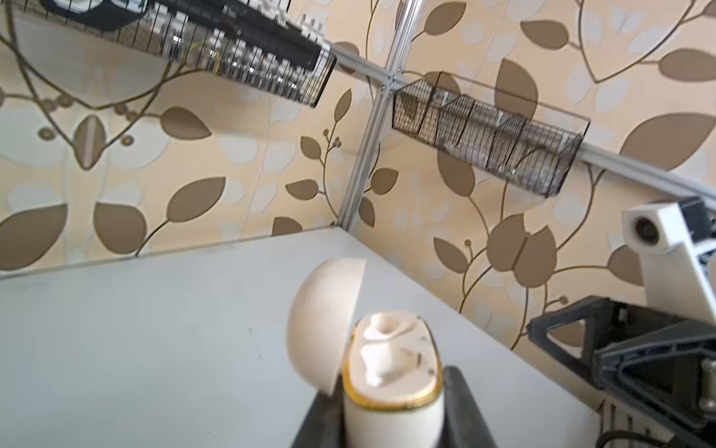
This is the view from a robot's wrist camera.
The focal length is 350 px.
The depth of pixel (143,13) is 36.3cm.
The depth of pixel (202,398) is 43.6cm.
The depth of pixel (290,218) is 87.6cm.
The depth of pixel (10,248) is 52.2cm.
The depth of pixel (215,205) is 71.2cm.
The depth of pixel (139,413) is 40.3cm.
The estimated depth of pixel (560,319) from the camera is 27.4cm.
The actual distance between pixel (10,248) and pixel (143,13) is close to 37.0cm.
